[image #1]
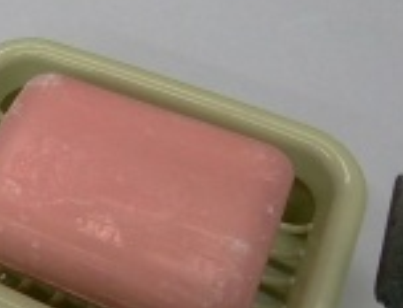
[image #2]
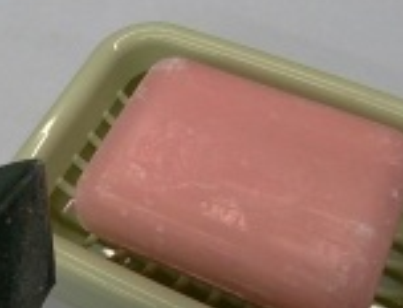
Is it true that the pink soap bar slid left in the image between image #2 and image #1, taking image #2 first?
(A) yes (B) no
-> A
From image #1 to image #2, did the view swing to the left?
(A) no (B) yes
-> B
